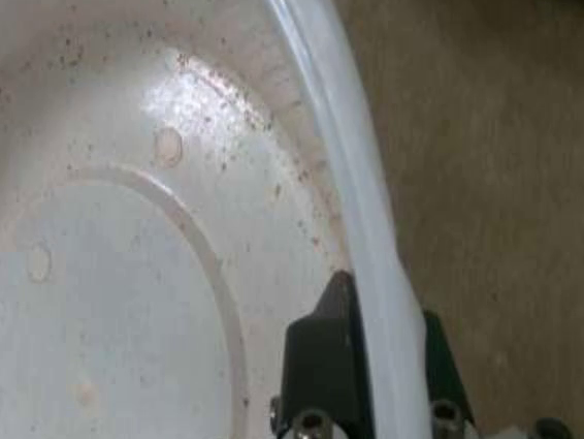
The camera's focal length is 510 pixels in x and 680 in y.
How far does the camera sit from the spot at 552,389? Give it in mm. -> 620 mm
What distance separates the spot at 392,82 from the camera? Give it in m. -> 0.716 m
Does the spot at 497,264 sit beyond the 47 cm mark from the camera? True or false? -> true
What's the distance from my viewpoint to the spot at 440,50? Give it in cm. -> 68.8 cm
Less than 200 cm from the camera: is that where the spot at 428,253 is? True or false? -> true
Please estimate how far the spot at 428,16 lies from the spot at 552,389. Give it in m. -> 0.408 m
